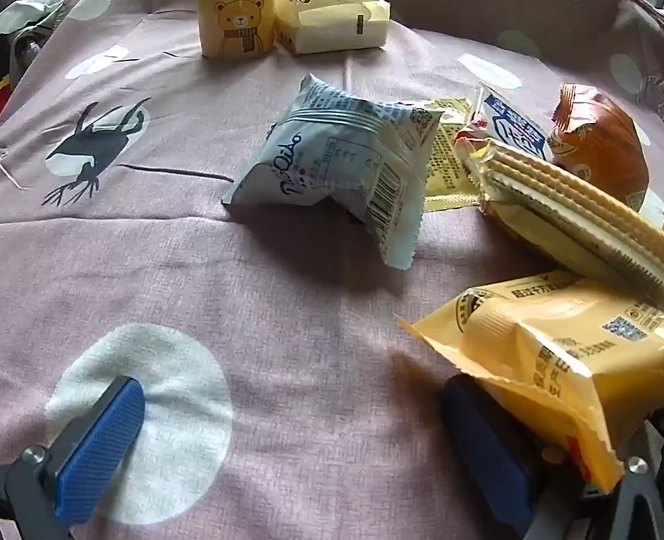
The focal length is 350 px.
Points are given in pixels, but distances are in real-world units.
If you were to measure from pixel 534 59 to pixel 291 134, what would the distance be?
0.42 m

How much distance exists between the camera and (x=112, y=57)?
0.830 feet

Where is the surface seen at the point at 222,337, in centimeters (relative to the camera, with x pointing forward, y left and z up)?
(11.0, 3.6, -2.2)

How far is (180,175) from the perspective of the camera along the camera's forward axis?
0.16m

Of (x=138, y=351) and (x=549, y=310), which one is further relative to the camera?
(x=138, y=351)

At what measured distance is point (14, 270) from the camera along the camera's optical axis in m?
0.11

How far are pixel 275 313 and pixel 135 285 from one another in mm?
55

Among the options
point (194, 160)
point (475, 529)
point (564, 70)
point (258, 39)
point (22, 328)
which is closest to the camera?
point (475, 529)

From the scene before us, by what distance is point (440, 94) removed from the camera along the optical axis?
0.23m

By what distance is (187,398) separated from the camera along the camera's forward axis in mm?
97

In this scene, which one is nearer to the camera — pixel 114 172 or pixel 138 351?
pixel 138 351

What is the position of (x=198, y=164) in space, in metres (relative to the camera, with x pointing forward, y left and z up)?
(0.163, 0.066, 0.054)

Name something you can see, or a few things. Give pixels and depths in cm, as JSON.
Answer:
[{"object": "pale blue crinkled snack packet", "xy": [334, 163], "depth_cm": 11.8}]

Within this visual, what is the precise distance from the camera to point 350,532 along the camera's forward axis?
0.08m

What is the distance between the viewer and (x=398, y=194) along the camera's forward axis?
12.8 cm

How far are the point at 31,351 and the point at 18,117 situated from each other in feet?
0.81

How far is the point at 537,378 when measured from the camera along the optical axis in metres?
0.07

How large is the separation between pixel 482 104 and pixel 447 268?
0.380 ft
